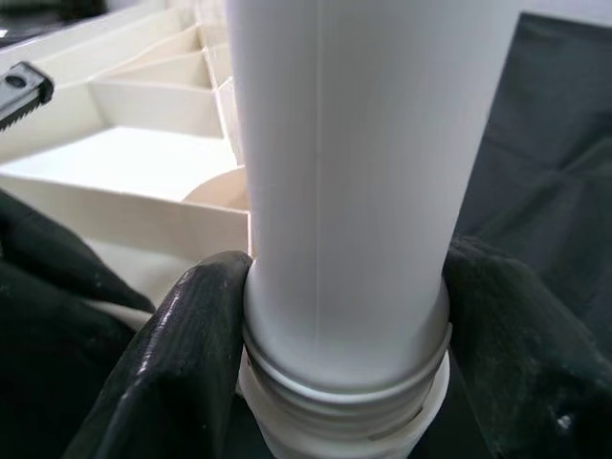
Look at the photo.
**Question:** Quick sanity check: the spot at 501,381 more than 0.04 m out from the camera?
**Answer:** Yes

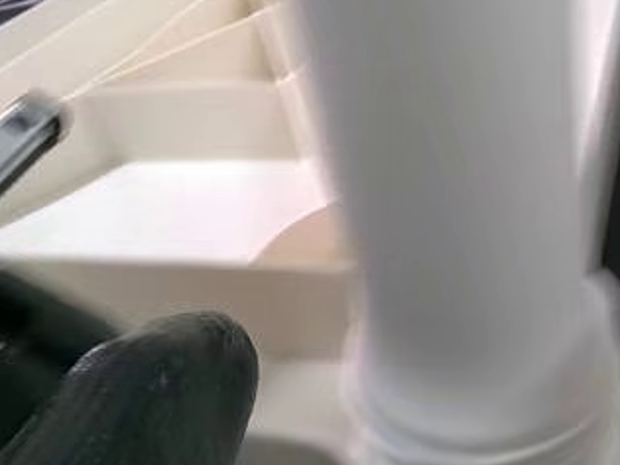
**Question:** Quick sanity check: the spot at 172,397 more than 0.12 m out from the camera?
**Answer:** No

